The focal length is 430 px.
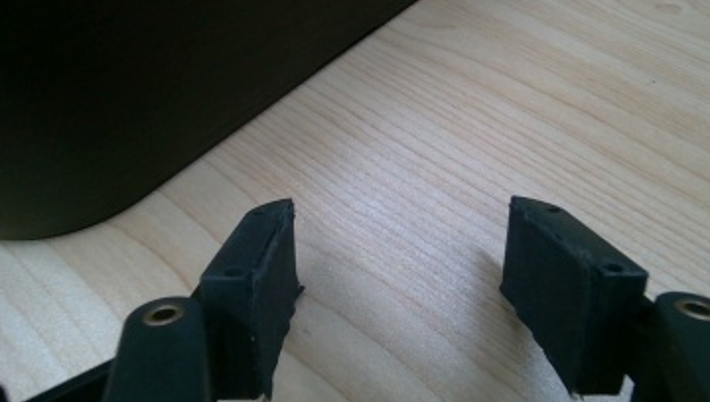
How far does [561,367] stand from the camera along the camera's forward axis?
7.3 cm

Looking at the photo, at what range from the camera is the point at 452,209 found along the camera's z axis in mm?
118

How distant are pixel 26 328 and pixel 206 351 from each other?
7.7 cm

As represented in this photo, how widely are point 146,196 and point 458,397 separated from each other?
9.7 cm

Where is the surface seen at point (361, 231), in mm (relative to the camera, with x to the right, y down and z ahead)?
(2, 8, 115)

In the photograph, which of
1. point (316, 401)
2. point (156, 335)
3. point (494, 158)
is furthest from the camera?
point (494, 158)

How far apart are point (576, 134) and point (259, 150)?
0.320 ft

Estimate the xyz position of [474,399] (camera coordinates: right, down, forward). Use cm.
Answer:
(2.6, 4.4, 9.3)

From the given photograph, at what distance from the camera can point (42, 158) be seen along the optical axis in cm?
9.4

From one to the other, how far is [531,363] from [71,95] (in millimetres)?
115

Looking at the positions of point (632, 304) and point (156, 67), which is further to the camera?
point (156, 67)

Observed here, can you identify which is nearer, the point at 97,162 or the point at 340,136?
the point at 97,162

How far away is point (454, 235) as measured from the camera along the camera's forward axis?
0.11 metres

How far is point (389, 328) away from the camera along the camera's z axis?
10.2 centimetres

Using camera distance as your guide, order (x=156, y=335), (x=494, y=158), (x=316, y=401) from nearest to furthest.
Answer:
(x=156, y=335)
(x=316, y=401)
(x=494, y=158)

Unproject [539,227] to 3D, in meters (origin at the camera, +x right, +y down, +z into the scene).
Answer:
(0.034, 0.005, 0.079)

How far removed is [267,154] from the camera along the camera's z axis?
0.423 ft

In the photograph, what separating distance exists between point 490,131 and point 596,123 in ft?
0.11

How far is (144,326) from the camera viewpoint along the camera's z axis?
0.06 meters

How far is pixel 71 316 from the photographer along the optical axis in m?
0.10

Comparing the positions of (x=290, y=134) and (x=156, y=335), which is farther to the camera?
(x=290, y=134)

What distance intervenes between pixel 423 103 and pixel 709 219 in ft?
0.29

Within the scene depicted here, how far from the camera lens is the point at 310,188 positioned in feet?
0.40
